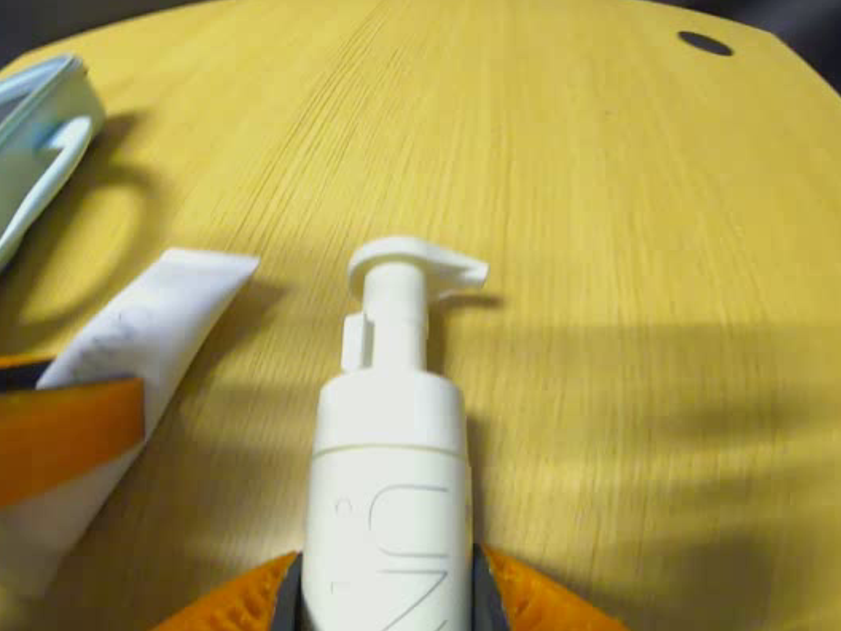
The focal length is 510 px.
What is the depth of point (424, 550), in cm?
11.6
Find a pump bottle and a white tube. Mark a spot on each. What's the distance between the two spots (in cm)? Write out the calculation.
Pump bottle: pixel (384, 509), depth ≈ 12.0 cm
White tube: pixel (144, 337), depth ≈ 18.1 cm
Gap in the image plane ≈ 10.6 cm
Depth gap = 18.1 − 12.0 = 6.1 cm
Distance = √(gap in the image plane² + depth gap²) = √(10.6² + 6.1²) = 12.2 cm
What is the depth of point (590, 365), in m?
0.19
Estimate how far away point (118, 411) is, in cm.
15.9
